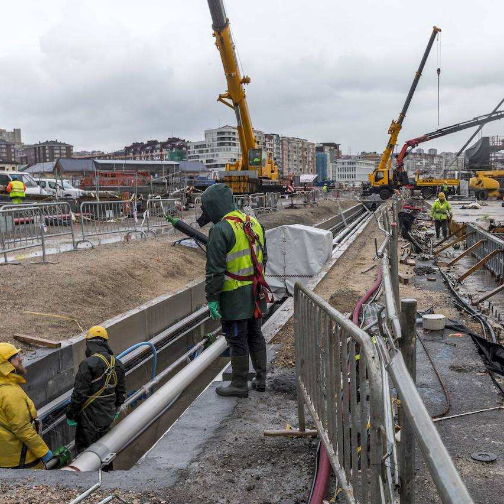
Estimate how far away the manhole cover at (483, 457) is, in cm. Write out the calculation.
Edges: (470, 454), (496, 459)
Real span ~ 20.0 cm
Apparent span = sqrt((496 - 470)**2 + (459 - 454)**2) = 26 px
Focal length ~ 600 px
Distance from the camera = focal length * real span / apparent span = 600 * 20.0 / 26 = 461.5 cm
